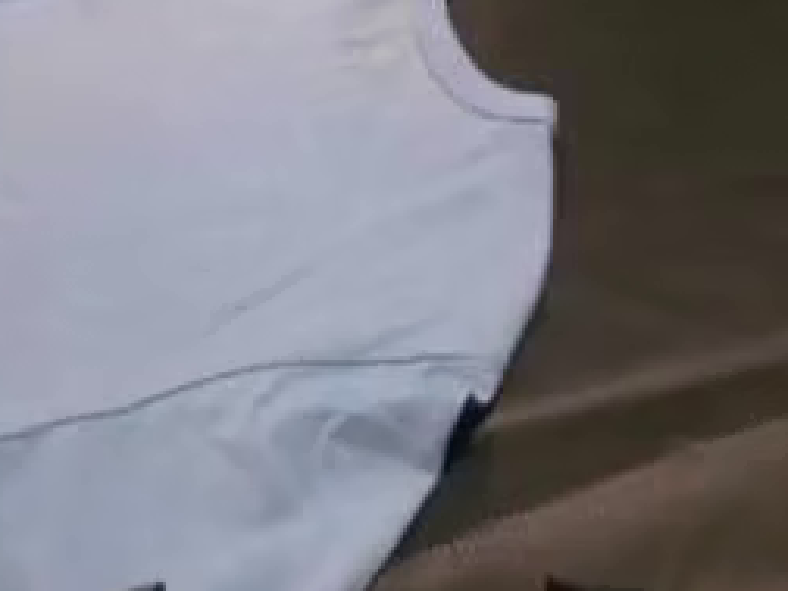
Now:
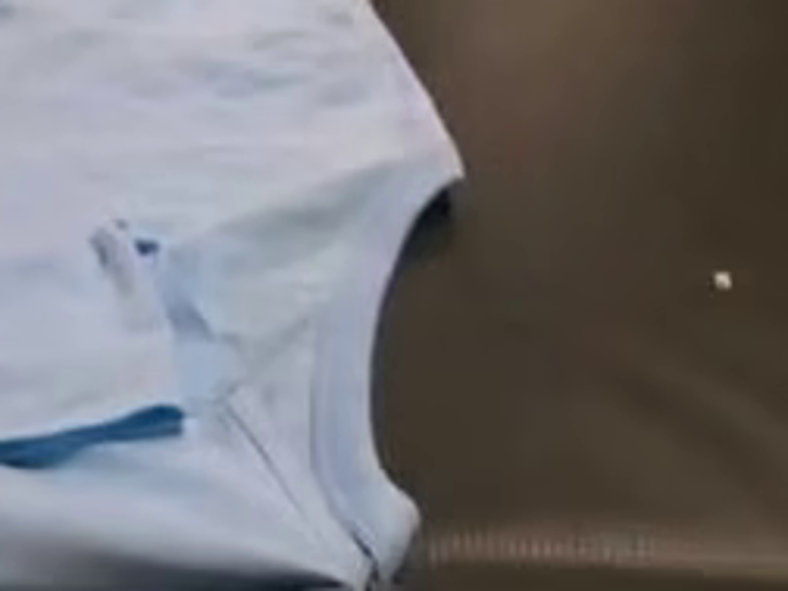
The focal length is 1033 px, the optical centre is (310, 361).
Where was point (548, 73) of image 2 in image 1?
hidden
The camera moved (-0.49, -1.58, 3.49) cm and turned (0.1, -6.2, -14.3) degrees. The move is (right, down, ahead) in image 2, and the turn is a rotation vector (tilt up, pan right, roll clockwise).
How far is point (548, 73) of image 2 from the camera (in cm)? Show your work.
Same point in image 1: hidden, so can't triangulate
Depth ≈ 40.3 cm
